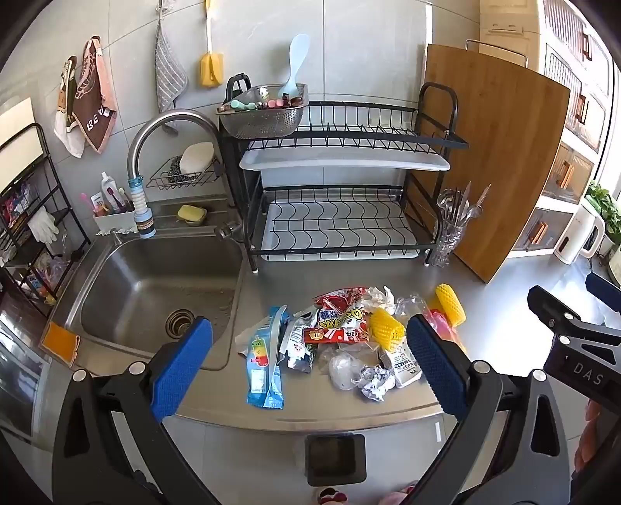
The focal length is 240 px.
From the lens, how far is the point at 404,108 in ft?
1.591

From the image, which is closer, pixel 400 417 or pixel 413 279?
pixel 400 417

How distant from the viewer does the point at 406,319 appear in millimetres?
426

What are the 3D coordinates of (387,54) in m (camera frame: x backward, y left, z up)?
(-0.397, -0.180, 0.455)

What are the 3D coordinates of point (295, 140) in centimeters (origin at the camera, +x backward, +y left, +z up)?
(-38.5, 2.7, 19.0)

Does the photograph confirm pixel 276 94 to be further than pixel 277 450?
No

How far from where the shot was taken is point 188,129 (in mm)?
509

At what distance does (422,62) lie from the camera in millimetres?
396

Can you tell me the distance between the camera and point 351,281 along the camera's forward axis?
1.643 feet

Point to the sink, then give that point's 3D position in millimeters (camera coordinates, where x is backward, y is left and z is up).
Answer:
(155, 284), at (-753, 580, -127)

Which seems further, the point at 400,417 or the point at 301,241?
the point at 301,241

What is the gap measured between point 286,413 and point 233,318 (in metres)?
0.212

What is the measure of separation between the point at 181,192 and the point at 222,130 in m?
0.438

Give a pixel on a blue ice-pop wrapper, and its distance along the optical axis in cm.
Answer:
(264, 361), 34.3 cm

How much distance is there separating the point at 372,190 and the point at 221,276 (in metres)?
0.547

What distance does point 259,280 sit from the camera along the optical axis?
50.6 centimetres

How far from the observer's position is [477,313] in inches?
16.59

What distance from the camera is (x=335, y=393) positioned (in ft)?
1.100

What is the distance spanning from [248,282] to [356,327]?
25.1cm
